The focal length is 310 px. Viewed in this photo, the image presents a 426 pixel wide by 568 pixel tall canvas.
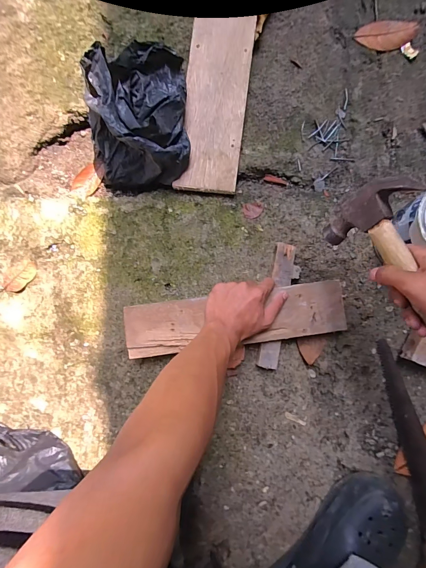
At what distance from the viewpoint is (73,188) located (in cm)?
59.9

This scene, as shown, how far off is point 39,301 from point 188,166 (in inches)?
13.93

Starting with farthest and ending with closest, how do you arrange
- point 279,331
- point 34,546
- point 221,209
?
point 221,209
point 279,331
point 34,546

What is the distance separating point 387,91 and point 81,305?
0.660m

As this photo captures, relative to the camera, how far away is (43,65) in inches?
22.88

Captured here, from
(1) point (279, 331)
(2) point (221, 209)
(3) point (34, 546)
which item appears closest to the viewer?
(3) point (34, 546)

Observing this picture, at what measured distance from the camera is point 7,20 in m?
0.586

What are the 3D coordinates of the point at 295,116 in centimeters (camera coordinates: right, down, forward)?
(15.0, -30.4, 55.9)

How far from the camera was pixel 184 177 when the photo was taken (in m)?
0.541

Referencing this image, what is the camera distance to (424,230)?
40.7 centimetres

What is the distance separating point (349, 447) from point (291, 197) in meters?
0.437

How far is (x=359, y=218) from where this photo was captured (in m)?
0.371

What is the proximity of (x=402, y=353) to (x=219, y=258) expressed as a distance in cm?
34.5

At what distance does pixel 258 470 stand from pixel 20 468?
39.2 cm

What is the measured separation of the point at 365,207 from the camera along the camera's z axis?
362mm

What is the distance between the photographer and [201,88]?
0.544 meters

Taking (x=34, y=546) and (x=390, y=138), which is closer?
(x=34, y=546)

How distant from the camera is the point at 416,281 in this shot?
1.002 ft

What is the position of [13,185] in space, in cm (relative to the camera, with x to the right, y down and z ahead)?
(-37.8, -18.6, 58.4)

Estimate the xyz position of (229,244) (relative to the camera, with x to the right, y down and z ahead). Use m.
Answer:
(0.028, -0.069, 0.542)

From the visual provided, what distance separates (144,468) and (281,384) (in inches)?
14.48

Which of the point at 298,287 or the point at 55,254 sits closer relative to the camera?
the point at 298,287

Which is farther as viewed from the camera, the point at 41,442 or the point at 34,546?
the point at 41,442
